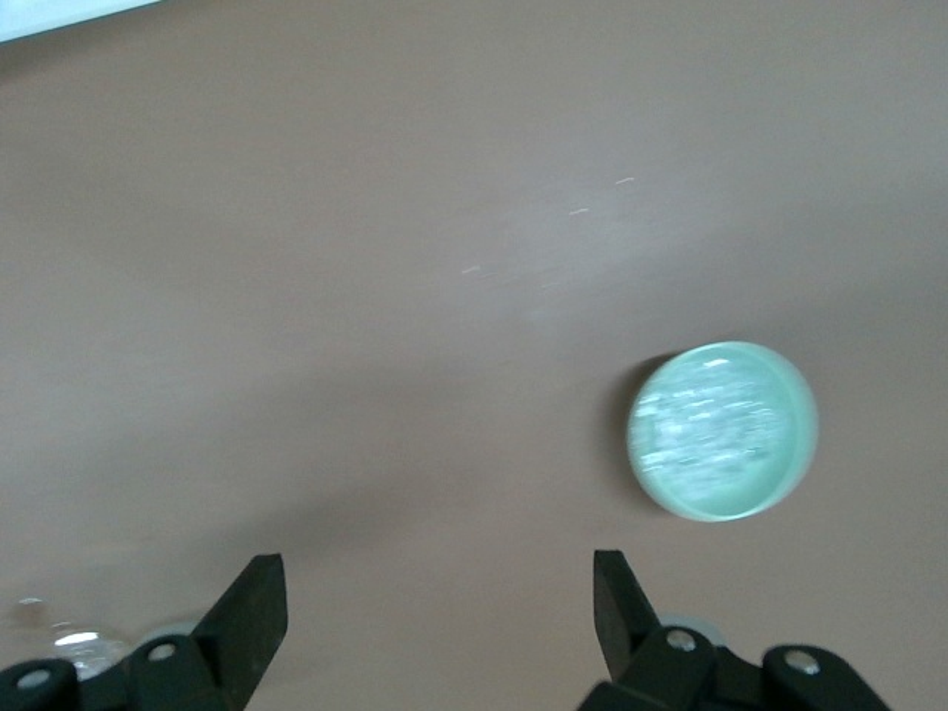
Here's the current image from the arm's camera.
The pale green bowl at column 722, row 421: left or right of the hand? right
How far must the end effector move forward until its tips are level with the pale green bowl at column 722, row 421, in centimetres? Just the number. 29.1
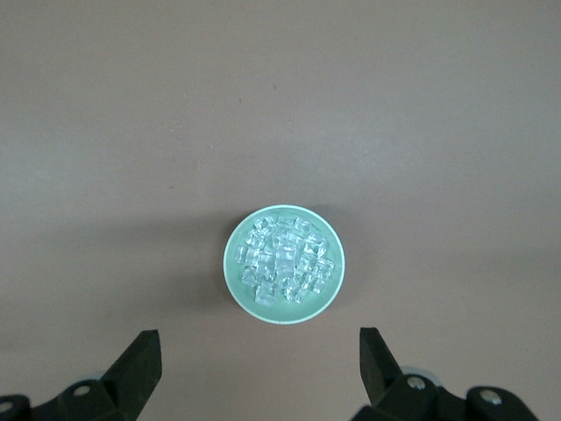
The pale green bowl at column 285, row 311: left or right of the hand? right
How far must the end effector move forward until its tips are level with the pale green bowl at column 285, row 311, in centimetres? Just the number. 22.4
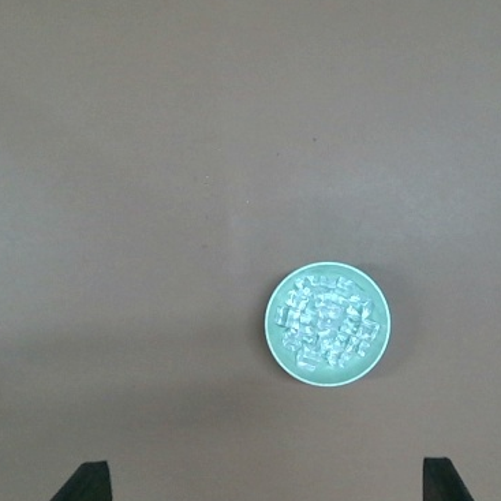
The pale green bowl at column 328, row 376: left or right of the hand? right
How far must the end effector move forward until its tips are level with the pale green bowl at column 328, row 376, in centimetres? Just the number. 41.6
